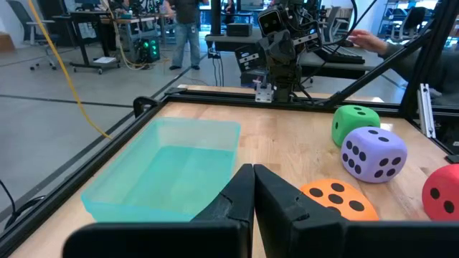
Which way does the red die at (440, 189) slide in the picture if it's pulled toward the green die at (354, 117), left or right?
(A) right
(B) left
B

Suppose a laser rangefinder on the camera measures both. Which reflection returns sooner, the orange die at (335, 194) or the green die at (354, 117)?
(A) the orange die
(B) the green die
A

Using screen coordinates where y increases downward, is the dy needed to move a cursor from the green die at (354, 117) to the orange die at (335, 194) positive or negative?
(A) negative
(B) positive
B

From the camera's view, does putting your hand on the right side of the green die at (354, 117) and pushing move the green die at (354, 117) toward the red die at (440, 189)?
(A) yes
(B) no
B

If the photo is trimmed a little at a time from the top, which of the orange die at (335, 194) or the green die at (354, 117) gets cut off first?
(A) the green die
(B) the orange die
A

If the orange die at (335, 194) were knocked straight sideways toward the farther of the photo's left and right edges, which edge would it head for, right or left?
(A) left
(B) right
A

